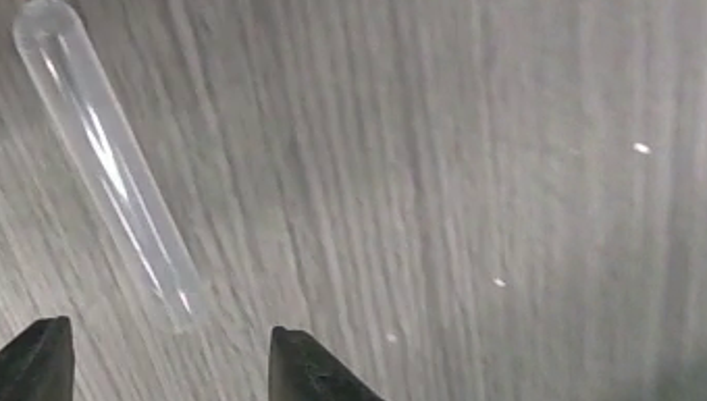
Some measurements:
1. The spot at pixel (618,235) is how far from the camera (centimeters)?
I'd estimate 24.0cm.
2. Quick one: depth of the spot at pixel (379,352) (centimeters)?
23.0cm.
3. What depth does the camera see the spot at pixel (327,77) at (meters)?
0.188m or so.
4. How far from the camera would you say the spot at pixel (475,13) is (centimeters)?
Around 19.4cm.
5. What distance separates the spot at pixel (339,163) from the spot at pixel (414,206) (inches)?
It's about 0.9in.
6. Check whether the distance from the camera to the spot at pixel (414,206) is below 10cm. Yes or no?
No.
